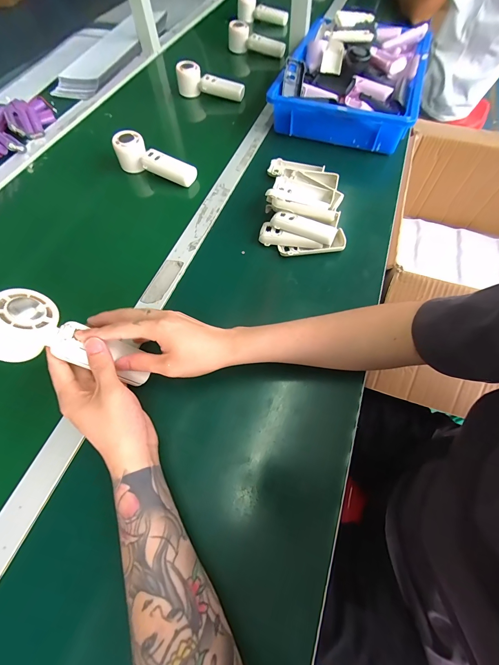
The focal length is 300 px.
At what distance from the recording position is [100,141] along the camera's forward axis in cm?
62.0

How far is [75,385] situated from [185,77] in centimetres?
74.9

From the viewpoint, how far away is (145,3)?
738 mm

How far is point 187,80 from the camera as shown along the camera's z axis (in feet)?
2.256

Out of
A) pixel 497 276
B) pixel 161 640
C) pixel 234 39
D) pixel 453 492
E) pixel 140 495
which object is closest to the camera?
pixel 161 640

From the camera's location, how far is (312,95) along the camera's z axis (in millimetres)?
586

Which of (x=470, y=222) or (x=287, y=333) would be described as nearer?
(x=287, y=333)

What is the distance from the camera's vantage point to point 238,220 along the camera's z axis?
0.517m

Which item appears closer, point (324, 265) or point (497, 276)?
point (324, 265)

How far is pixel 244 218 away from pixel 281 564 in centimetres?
49.3

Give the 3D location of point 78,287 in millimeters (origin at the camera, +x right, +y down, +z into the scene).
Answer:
(-507, -137, 898)

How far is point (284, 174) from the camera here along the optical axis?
53.6cm

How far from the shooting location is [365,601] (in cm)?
42.3

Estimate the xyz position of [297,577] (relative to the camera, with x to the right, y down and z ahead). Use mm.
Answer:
(52, 259, 332)

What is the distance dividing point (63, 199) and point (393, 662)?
1.019 meters

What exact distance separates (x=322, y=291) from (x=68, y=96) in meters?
0.820

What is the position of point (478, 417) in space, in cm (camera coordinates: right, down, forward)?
(25.6, 9.4, 33.4)

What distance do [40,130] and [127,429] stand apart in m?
0.720

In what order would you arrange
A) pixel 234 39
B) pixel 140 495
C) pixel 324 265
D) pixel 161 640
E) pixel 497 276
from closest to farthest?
pixel 161 640
pixel 140 495
pixel 324 265
pixel 497 276
pixel 234 39

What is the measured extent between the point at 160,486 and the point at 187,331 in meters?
0.158

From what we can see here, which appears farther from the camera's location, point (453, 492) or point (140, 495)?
point (453, 492)

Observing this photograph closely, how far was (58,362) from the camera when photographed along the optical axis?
326 mm

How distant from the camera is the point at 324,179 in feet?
1.730
